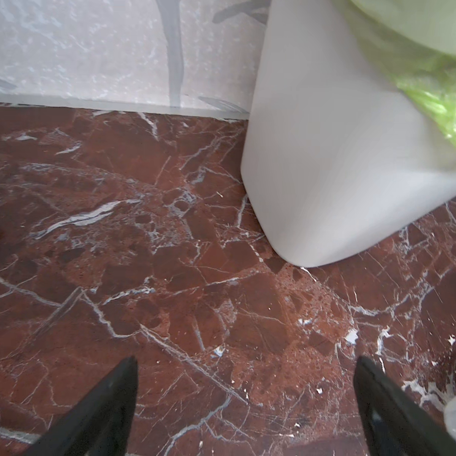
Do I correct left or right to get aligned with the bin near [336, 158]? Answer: Right.
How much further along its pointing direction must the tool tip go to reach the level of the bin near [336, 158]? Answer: 5.0 inches.
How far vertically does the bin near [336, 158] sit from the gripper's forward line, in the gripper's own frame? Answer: Up: 1.8 inches.
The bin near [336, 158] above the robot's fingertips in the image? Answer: Yes.
